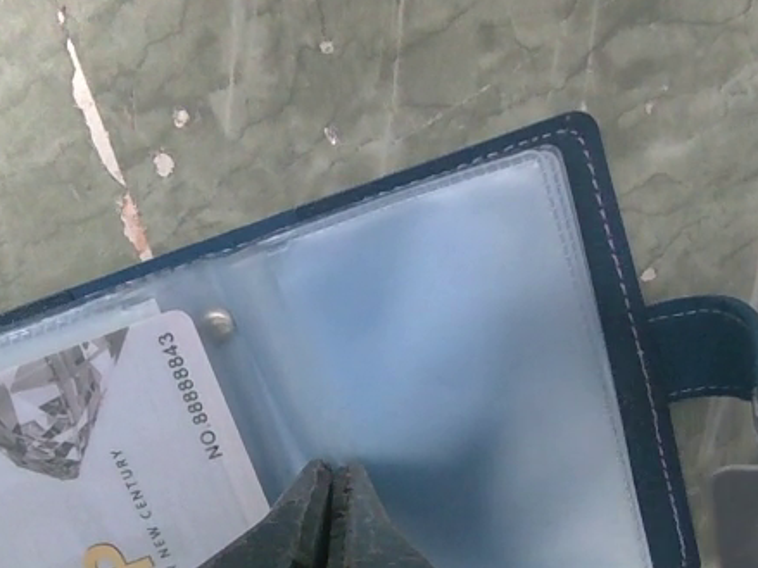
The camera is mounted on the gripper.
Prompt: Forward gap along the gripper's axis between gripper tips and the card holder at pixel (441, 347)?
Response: 0.7 inches.

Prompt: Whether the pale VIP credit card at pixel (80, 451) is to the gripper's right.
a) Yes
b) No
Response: b

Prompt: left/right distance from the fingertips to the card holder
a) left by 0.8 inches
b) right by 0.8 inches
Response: b

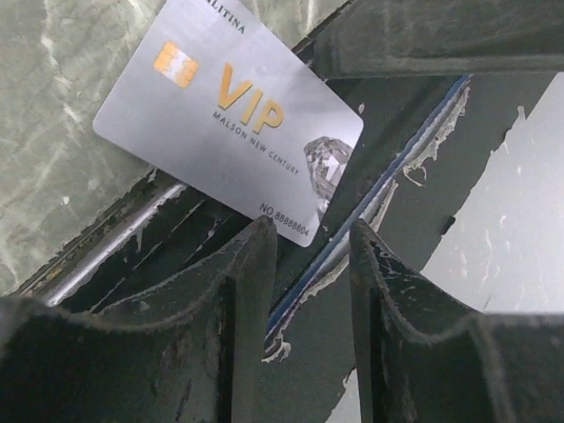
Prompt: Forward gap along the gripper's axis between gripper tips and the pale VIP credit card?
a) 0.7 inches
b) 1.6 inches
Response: a

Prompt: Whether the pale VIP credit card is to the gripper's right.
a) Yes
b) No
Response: b

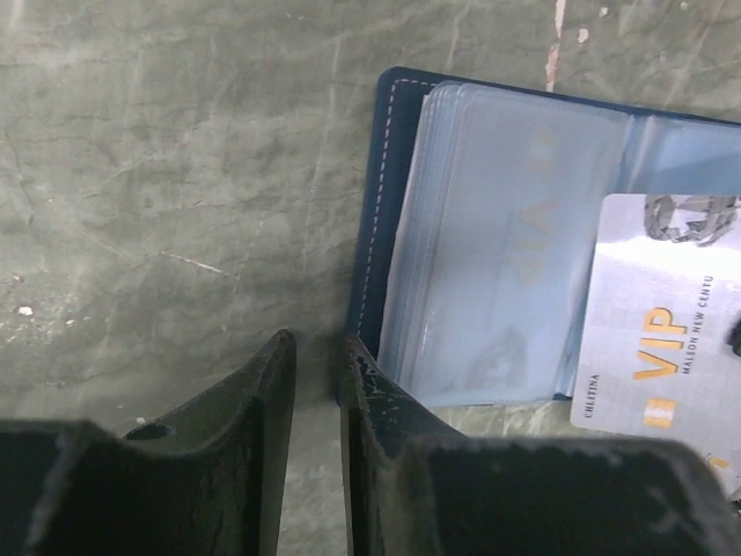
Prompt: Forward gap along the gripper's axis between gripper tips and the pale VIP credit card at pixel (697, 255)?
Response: 0.7 inches.

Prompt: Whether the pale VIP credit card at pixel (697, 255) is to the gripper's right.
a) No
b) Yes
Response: b

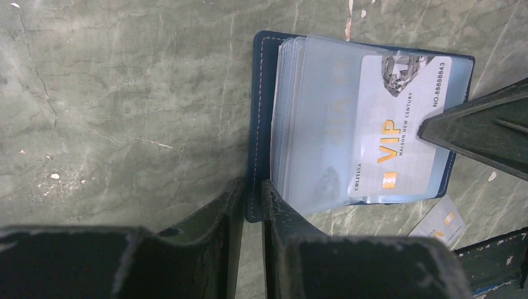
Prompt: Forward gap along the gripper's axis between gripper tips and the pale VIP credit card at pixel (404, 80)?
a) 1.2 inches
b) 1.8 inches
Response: b

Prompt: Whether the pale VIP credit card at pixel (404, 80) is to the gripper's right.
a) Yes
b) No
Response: a

